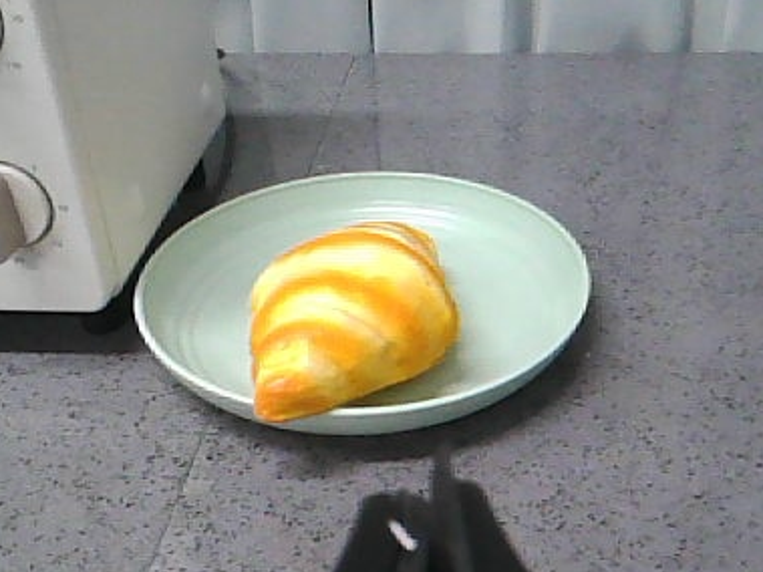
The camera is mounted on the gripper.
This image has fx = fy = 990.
Q1. How much is the width of the bread (m)? Answer in JSON.
A1. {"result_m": 0.08}

Q2. How far is the bread at (353, 317) from the pale green plate at (524, 266) (m)? Answer in JSON.
A2. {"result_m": 0.13}

